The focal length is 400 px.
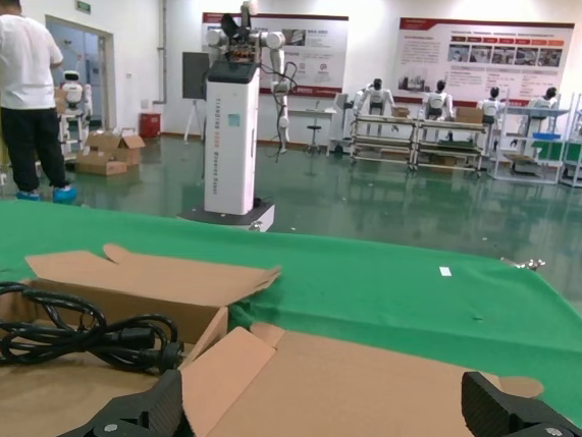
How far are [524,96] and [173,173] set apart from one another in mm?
5182

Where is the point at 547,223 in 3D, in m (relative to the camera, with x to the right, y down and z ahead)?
(2.493, 0.050, 3.839)

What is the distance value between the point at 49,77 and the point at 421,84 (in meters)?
5.05

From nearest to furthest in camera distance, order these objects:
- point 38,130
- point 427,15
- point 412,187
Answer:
point 38,130 → point 412,187 → point 427,15

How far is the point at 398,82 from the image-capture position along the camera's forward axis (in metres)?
6.18

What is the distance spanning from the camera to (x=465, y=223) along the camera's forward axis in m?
3.71

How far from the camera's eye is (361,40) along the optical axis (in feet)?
20.07

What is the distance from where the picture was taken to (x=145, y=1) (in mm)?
6347

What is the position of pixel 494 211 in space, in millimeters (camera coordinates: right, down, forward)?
(2110, -73, 4110)

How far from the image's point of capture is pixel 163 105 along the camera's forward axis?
700.8 centimetres

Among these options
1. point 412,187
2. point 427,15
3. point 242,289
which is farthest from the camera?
point 427,15

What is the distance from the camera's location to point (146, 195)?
400.2cm

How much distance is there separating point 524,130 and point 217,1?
5.08 metres

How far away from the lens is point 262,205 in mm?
2973

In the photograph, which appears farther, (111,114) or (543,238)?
(111,114)

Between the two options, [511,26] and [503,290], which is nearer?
[503,290]

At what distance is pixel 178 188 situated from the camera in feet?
14.01

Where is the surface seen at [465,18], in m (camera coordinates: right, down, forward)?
(2.557, -2.933, 5.781)

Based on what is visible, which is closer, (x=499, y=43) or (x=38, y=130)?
(x=38, y=130)

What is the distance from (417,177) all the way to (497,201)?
3.663ft

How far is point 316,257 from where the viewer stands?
722mm

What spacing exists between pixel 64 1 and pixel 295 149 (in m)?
3.77

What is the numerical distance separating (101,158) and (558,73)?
6.38 meters
